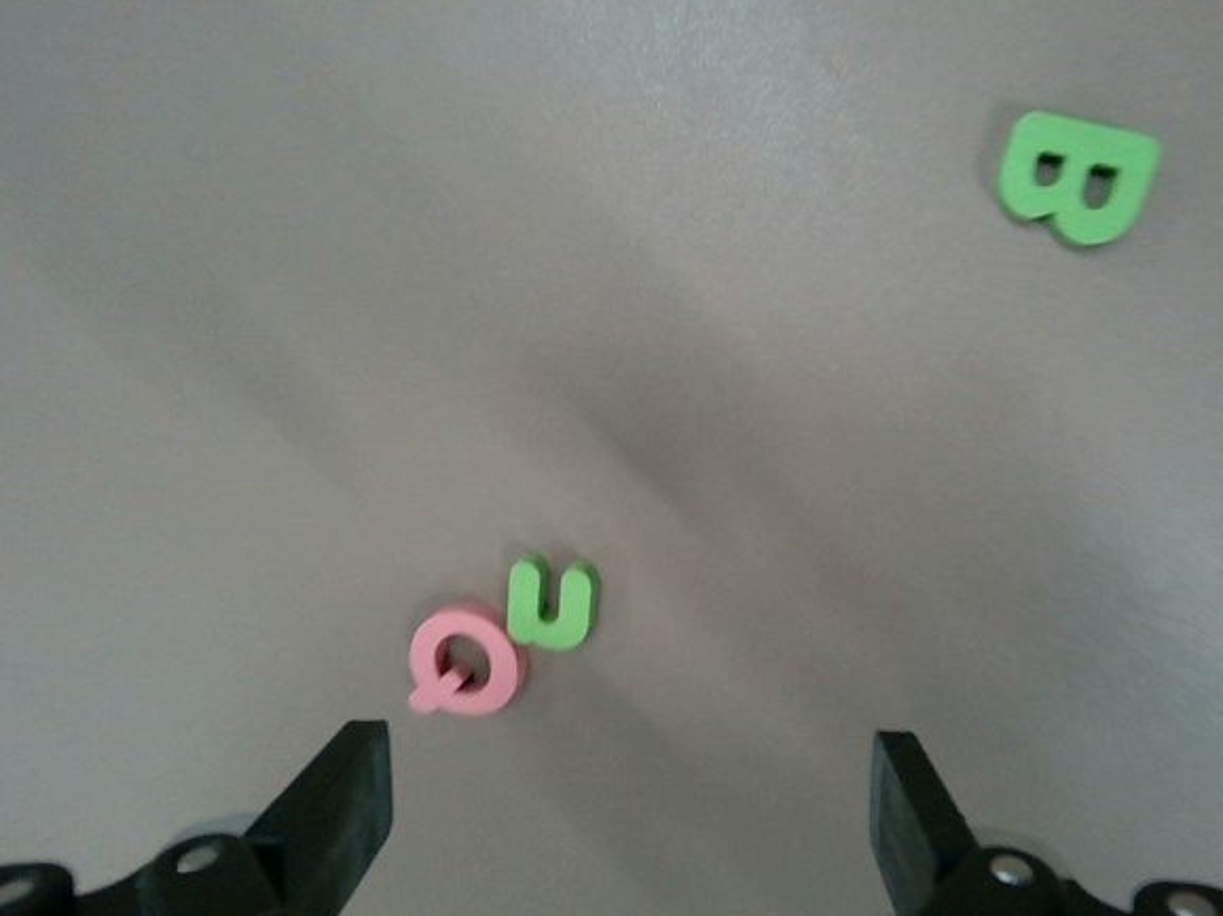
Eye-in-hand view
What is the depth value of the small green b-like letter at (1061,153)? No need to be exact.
Approximately 7 inches.
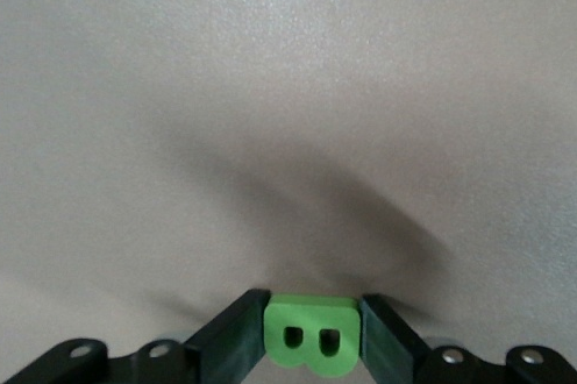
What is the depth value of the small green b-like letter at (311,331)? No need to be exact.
Approximately 5 inches.
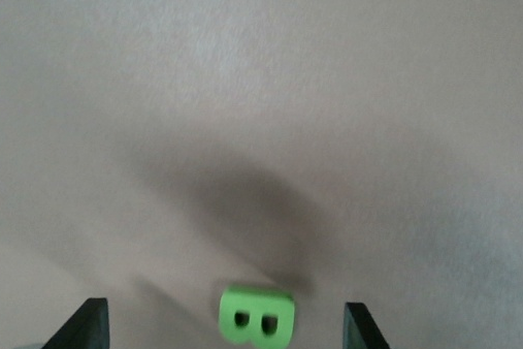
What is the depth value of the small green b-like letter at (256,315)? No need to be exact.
Approximately 7 inches.
